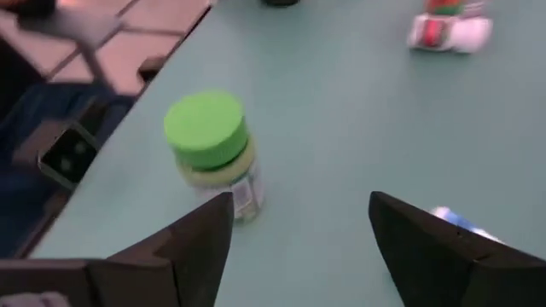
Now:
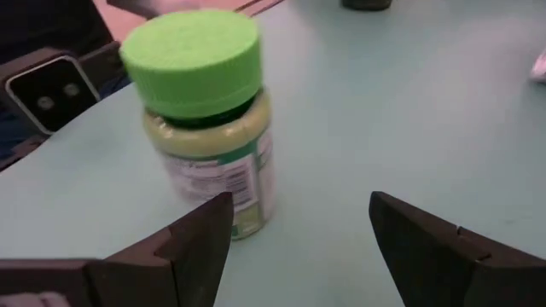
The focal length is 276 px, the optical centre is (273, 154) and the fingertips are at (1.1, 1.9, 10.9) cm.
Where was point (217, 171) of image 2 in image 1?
[228, 189]
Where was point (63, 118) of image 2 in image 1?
[81, 171]
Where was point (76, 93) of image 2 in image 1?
[83, 150]
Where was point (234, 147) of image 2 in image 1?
[236, 175]
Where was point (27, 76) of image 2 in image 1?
[49, 149]
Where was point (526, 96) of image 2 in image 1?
[408, 62]
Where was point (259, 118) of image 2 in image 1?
[248, 155]
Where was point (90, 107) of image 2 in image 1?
[95, 156]
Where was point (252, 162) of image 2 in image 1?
[248, 180]
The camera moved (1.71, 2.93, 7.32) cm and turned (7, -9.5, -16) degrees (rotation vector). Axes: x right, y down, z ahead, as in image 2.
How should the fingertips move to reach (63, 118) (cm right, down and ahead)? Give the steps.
In image 1: (81, 171)
Lens distortion: small
Without the rotation = (81, 171) rotated by (-7, 9.5, 16) degrees = (139, 159)
Parallax in x = 139 - 63 = 76 px
Pixels from centre = 139 - 273 = -134 px
Depth = (focal length * move right - pixels from centre * move ahead) / parallax = (276 * 1.71 - (-134) * 7.32) / 76 = (471.96 - (-980.88)) / 76 = 1452.84 / 76 = 19.1 cm
Right of the camera ≈ -14.8 cm
Down from the camera ≈ -2.5 cm
Offset = (right, down, depth) - fingertips = (-14.8, -2.5, 19.1) - (1.1, 1.9, 10.9) = (-15.9, -4.4, 8.2) cm
Between the fingers? no
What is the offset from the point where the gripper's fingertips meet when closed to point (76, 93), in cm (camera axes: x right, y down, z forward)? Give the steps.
In image 1: (83, 150)
Lens distortion: small
Without the rotation = (83, 150) rotated by (-7, 9.5, 16) degrees = (147, 141)
Parallax in x = 147 - 76 = 71 px
Pixels from centre = 147 - 273 = -126 px
Depth = (focal length * move right - pixels from centre * move ahead) / parallax = (276 * 1.71 - (-126) * 7.32) / 71 = (471.96 - (-922.32)) / 71 = 1394.28 / 71 = 19.6 cm
Right of the camera ≈ -14.2 cm
Down from the camera ≈ -4.4 cm
Offset = (right, down, depth) - fingertips = (-14.2, -4.4, 19.6) - (1.1, 1.9, 10.9) = (-15.3, -6.3, 8.7) cm
Between the fingers? no
